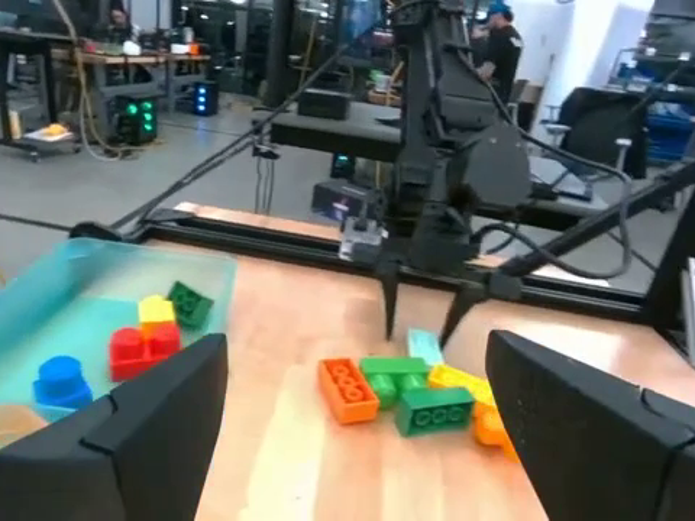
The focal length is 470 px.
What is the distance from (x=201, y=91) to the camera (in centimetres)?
522.5

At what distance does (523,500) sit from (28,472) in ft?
1.277

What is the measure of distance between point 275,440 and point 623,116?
4.276m

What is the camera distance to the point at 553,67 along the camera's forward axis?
4.847 metres

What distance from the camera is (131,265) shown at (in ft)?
1.651

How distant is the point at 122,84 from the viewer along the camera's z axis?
14.148ft

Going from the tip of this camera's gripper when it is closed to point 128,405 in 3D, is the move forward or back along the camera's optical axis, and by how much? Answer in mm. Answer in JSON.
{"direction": "back", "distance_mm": 42}

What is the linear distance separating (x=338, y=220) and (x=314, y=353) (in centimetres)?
283.3

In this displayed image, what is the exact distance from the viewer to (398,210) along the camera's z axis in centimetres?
61.6

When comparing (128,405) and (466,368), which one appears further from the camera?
(466,368)

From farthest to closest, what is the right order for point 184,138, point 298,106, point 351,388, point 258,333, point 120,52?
1. point 184,138
2. point 120,52
3. point 298,106
4. point 258,333
5. point 351,388

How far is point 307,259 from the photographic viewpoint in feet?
2.200

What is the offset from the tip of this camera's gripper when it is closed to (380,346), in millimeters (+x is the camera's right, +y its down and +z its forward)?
(33, 73, 403)

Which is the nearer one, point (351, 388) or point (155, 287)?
point (351, 388)

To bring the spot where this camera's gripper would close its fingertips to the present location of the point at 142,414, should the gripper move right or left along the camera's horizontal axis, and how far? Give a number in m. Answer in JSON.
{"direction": "left", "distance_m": 0.031}

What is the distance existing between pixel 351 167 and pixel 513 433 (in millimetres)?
3955

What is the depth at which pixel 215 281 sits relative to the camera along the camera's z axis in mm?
503

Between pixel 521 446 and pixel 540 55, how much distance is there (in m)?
5.465

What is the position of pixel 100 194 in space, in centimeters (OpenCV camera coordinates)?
(-166.1, -44.4, 302.5)

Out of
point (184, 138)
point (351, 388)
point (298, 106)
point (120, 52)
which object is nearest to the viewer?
point (351, 388)

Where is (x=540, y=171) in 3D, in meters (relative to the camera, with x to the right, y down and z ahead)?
(0.423, -0.196, 1.068)

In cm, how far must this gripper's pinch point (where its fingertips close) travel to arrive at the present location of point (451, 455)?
31.9

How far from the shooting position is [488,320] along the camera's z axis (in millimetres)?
611

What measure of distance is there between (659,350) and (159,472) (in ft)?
2.242

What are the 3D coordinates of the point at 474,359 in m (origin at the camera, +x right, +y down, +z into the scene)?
(0.137, 0.108, 0.522)

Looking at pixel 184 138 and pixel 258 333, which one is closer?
pixel 258 333

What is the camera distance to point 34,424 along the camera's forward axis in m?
0.259
